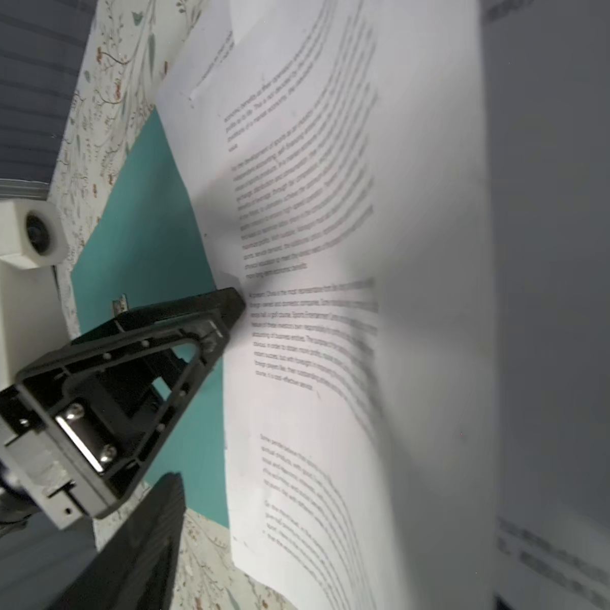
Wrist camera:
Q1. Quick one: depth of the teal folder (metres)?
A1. Around 0.326m

